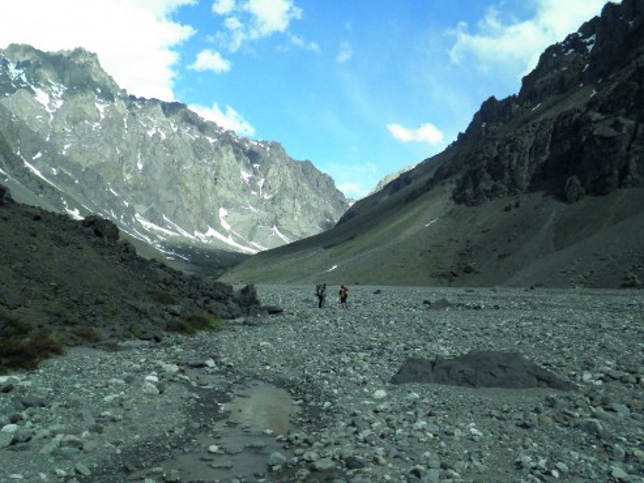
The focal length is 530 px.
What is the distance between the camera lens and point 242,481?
1156 cm

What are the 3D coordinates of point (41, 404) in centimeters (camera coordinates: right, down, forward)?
(-775, 449, 1467)

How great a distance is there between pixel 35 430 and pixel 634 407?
610 inches

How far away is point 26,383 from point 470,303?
4407cm

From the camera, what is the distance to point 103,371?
19403 millimetres

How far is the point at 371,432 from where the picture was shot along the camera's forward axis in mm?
13911

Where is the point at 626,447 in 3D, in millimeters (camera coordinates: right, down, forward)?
(6849, 4630, 12079)

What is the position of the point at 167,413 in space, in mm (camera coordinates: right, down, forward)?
(-4595, 5118, 15877)

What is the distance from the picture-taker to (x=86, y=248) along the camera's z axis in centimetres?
3676

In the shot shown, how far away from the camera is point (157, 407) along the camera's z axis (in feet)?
53.0

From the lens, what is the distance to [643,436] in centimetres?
1258

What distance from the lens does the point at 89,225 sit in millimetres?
43922

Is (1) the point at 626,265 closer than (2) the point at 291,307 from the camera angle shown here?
No

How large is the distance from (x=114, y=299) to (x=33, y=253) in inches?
205

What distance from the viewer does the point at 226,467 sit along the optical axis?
40.4 feet

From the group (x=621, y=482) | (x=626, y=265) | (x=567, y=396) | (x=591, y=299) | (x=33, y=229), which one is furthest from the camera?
(x=626, y=265)

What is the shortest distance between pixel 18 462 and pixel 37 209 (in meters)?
33.6

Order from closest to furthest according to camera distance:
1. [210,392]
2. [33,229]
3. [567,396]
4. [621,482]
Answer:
1. [621,482]
2. [567,396]
3. [210,392]
4. [33,229]

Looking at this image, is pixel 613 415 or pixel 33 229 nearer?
pixel 613 415

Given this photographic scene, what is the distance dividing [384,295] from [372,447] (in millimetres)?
60380

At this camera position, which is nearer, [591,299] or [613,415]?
[613,415]

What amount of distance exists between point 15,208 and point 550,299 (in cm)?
4792

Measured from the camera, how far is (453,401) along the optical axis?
1640 centimetres
